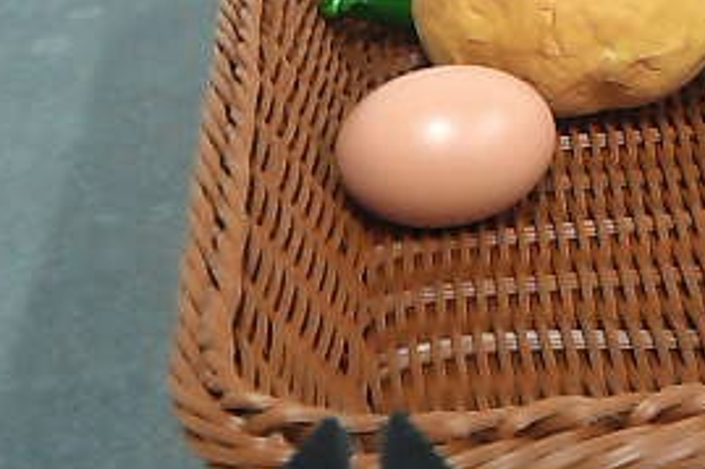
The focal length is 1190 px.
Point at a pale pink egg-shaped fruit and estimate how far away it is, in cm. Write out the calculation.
Pixel: (441, 145)
Edges: (345, 179), (549, 111)
Apparent size = √((549 − 345)² + (179 − 111)²) = 215 px
True size ≈ 5.8 cm
Distance from the camera = focal length × true size ÷ apparent size = 1190 × 5.8 ÷ 215 = 32.1 cm
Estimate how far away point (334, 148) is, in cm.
34.4
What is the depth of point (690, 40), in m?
0.337
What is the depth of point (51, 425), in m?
0.296
